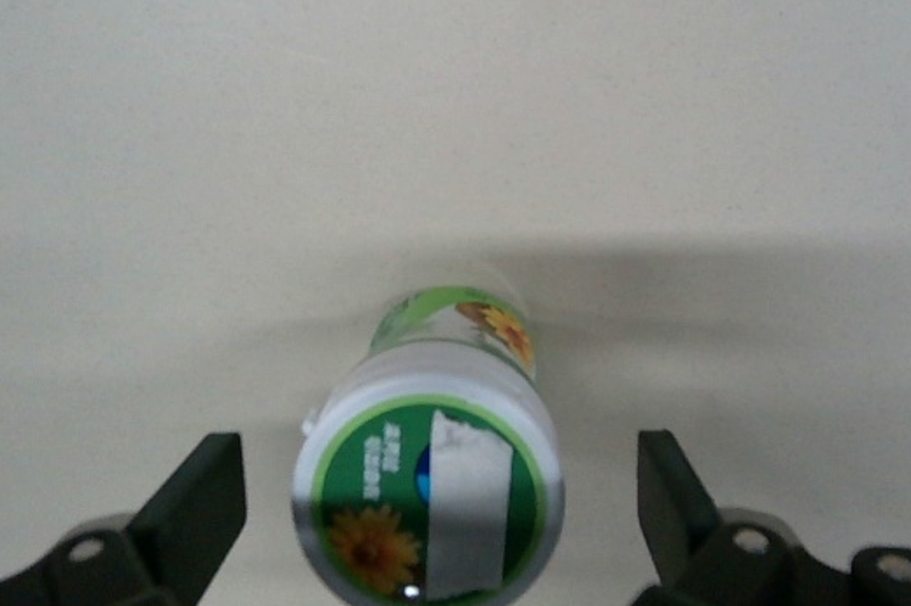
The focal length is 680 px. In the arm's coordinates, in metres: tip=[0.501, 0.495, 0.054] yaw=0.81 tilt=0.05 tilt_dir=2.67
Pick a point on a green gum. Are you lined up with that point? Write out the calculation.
Green gum: pixel (430, 486)
Going straight down, the gripper lands at: (444, 437)
Offset right in the picture ≈ -0.001 m
Offset up in the picture ≈ 0.001 m
Picture right, in the arm's axes = (cos(yaw), sin(yaw)) = (cos(0.81), sin(0.81)) = (0.689, 0.724)
Picture up, in the arm's axes = (-sin(yaw), cos(yaw)) = (-0.724, 0.689)
Move = offset right × picture right + offset up × picture up = -0.001 × (0.689, 0.724) + 0.001 × (-0.724, 0.689) = (-0.001, 0.000) m
Target = tip + move = (0.501, 0.495) + (-0.001, 0.000) = (0.500, 0.495) m
Length of the move = √((-0.001)² + 0.000²) = 0.001 m
Lined up (within 0.02 m)? 0.001 < 0.02, so yes
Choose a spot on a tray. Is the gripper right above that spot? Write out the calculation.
Tray: pixel (479, 13)
Going straight down, the gripper lands at: (444, 437)
Offset right in the picture ≈ 0.009 m
Offset up in the picture ≈ 0.107 m
Picture right, in the arm's axes = (cos(yaw), sin(yaw)) = (cos(0.81), sin(0.81)) = (0.689, 0.724)
Picture up, in the arm's axes = (-sin(yaw), cos(yaw)) = (-0.724, 0.689)
Move = offset right × picture right + offset up × picture up = 0.009 × (0.689, 0.724) + 0.107 × (-0.724, 0.689) = (-0.071, 0.080) m
Target = tip + move = (0.501, 0.495) + (-0.071, 0.080) = (0.430, 0.575) m
Length of the move = √((-0.071)² + 0.080²) = 0.107 m
Lined up (within 0.02 m)? 0.107 ≥ 0.02, so no
